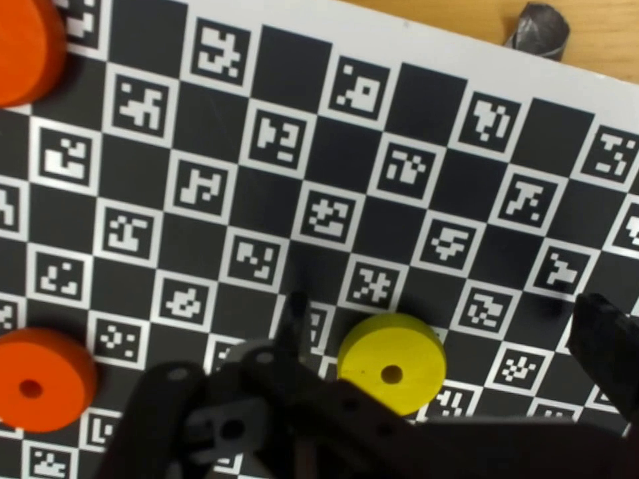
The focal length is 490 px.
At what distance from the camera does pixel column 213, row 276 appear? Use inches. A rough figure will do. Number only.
6
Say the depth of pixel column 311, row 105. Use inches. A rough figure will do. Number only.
6
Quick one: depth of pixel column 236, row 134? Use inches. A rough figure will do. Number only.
6
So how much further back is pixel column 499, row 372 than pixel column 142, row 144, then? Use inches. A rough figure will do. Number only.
1
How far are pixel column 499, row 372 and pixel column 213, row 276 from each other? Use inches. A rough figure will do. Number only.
4
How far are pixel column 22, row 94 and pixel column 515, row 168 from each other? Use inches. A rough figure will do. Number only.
5
